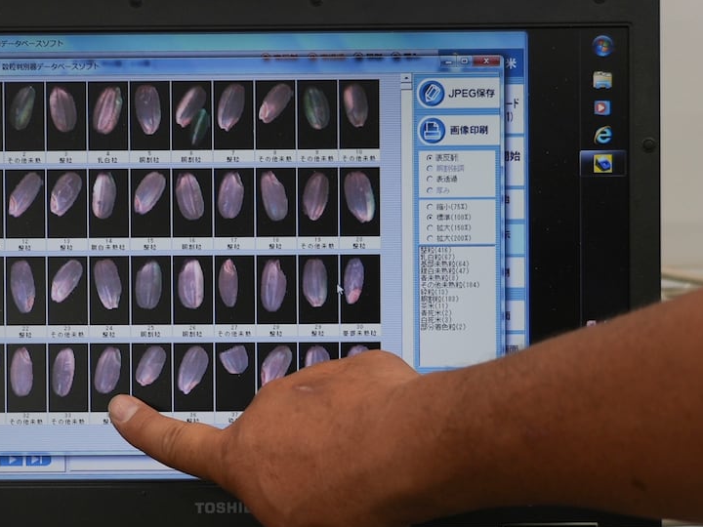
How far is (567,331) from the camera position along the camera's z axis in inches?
27.9

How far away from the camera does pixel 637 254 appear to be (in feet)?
2.34

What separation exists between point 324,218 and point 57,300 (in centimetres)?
17

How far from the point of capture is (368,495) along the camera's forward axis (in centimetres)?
61

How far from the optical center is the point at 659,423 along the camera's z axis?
55 centimetres

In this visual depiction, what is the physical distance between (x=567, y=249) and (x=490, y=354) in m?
0.08

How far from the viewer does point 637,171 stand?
714 mm

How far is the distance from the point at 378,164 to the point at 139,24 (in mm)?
168

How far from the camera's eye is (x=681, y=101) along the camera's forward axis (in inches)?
46.3

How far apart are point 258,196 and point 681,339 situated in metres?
0.29

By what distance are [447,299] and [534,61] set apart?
153 millimetres

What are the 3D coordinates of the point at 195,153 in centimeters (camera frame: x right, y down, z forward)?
(-10, -7, 74)

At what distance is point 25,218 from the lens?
2.41ft

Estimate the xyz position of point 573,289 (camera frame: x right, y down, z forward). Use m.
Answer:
(0.13, 0.02, 0.72)

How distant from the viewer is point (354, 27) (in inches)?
28.8

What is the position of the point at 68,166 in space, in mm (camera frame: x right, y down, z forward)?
(-173, -59, 737)

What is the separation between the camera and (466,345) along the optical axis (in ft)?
2.38

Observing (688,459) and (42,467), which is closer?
(688,459)

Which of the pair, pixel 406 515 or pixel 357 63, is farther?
pixel 357 63

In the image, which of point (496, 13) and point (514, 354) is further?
point (496, 13)

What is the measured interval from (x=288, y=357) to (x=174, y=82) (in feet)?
0.60
